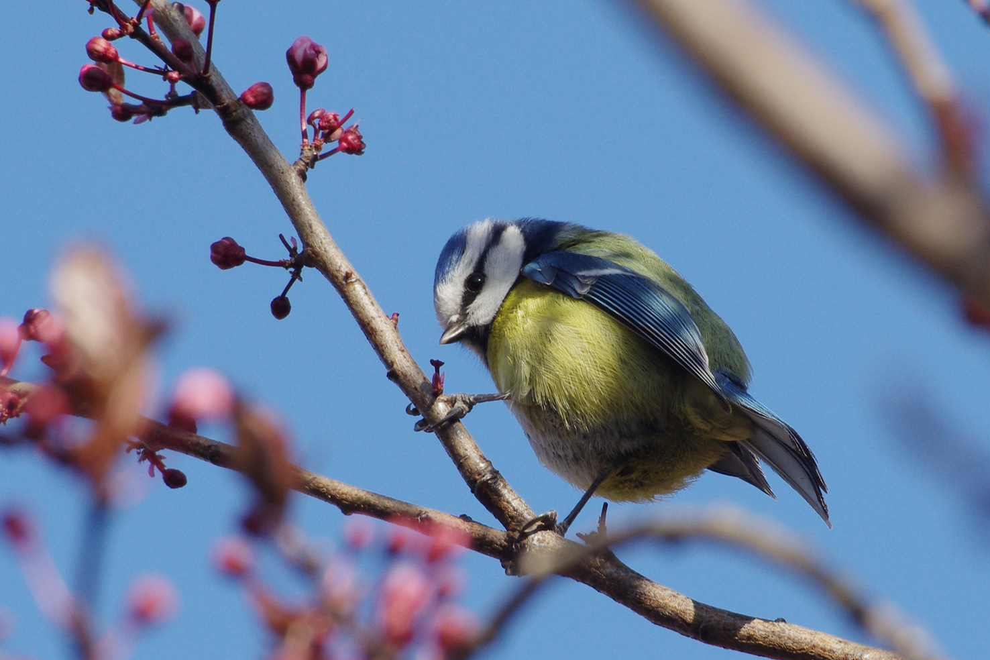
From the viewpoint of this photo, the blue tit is 13.4 inches away.
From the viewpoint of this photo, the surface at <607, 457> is 13.3 inches away.
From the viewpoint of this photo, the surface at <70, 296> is 6.3 inches away.
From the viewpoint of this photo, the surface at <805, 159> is 5.8 inches away.
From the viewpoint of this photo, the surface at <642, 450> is 13.3 inches away.
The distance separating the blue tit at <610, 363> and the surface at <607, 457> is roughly 0.8 inches.
